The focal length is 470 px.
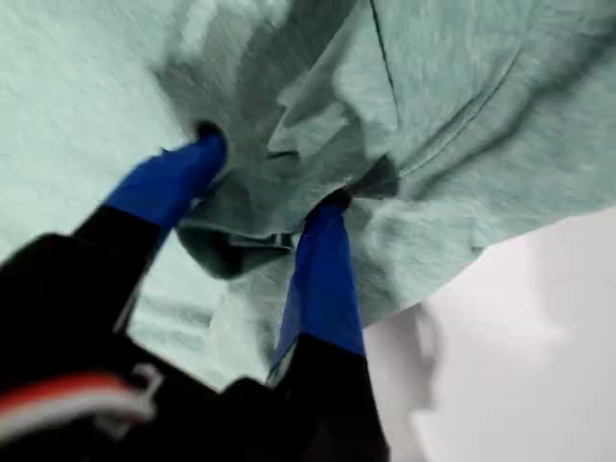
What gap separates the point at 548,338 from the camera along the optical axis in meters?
0.199

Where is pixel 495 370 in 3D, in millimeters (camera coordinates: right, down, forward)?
(86, 63, 215)

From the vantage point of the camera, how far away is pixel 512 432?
231 millimetres

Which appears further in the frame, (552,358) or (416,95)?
(552,358)

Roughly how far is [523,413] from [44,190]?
0.255 m

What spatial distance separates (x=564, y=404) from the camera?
0.212 metres

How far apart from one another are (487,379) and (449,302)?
0.150 ft

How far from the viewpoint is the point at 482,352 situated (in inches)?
8.38

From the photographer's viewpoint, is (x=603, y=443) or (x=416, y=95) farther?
(x=603, y=443)

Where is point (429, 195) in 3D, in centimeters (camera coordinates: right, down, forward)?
(3.9, -1.1, 14.8)

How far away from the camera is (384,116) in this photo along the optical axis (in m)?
0.139

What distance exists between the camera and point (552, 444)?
0.226 metres

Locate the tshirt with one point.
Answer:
(480, 96)

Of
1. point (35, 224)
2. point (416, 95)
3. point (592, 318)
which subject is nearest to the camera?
point (416, 95)

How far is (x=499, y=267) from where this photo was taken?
190mm

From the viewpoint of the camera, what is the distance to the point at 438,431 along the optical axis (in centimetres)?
24.9

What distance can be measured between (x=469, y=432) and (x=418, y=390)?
3.6 centimetres

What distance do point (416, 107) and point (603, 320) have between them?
123 mm
